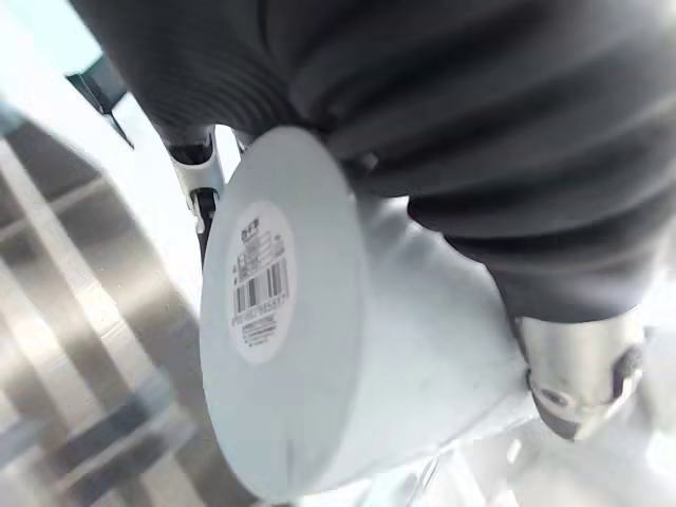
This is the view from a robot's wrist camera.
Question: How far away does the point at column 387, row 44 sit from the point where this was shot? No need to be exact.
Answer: Close to 4 cm.

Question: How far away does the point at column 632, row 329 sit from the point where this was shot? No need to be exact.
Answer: Close to 7 cm.

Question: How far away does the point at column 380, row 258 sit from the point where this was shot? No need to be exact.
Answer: Close to 6 cm.

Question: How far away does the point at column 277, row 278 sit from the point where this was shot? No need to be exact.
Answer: Close to 8 cm.

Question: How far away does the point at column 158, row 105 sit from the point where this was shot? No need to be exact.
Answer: Close to 8 cm.

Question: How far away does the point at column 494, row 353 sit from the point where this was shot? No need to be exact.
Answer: Close to 8 cm.

